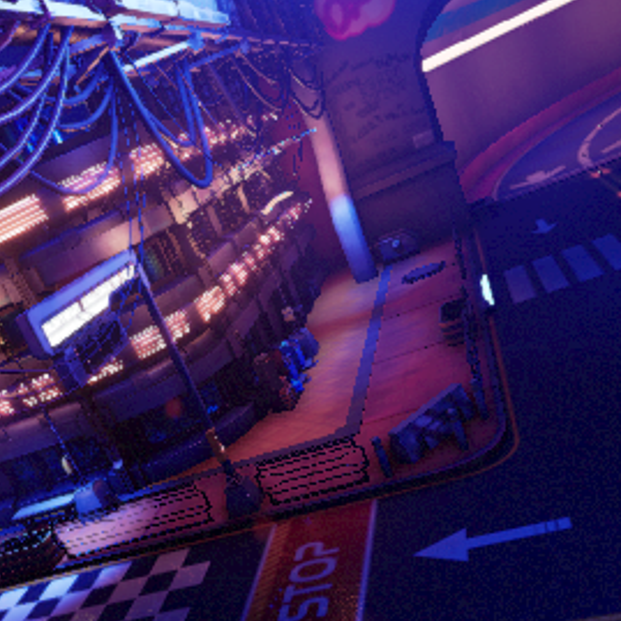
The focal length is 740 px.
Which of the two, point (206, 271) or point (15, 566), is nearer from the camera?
point (15, 566)

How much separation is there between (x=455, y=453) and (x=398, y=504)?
6.49 ft

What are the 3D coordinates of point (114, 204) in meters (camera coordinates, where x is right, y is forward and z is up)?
(-5.97, 22.59, 3.03)

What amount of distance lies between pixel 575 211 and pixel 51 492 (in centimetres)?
2588

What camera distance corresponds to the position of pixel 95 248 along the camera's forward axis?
2177cm

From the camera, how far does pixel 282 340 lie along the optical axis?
31463mm

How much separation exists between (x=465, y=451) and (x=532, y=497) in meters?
2.68

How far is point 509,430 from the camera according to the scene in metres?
18.3

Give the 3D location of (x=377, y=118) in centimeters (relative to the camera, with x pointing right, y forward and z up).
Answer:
(302, 4056, 911)

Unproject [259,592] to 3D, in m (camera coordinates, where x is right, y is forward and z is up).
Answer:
(-1.09, 15.15, -6.10)

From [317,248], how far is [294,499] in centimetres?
2771

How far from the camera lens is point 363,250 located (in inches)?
1512

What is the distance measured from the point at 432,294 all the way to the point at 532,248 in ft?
15.6

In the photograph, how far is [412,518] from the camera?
1595cm

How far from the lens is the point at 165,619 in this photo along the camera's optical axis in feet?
50.4

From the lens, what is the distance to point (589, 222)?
33.4m

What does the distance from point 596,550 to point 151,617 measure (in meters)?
9.38

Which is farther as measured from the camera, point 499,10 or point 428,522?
point 499,10

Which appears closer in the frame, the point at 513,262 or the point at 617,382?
the point at 617,382

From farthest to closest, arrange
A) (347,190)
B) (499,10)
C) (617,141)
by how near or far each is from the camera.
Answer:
(499,10), (617,141), (347,190)

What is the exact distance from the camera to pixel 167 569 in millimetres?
17618

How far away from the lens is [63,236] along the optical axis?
21.6 m

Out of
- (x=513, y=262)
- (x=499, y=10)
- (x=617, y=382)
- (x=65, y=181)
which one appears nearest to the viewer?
(x=617, y=382)
